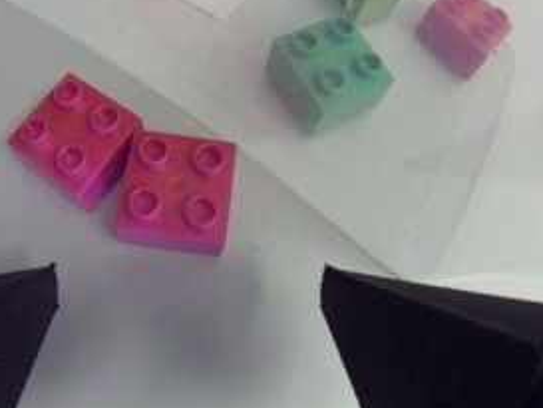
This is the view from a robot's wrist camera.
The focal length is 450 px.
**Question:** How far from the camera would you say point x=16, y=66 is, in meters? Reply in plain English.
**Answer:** Around 0.150 metres.

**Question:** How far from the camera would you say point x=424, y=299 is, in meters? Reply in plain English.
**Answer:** Around 0.073 metres.

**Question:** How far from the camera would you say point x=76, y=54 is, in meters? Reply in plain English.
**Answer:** Around 0.156 metres.

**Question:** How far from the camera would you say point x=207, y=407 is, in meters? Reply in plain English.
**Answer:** Around 0.129 metres.

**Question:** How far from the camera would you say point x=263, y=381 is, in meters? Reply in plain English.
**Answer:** Around 0.134 metres.

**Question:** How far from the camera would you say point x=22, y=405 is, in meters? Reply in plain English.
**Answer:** Around 0.117 metres.

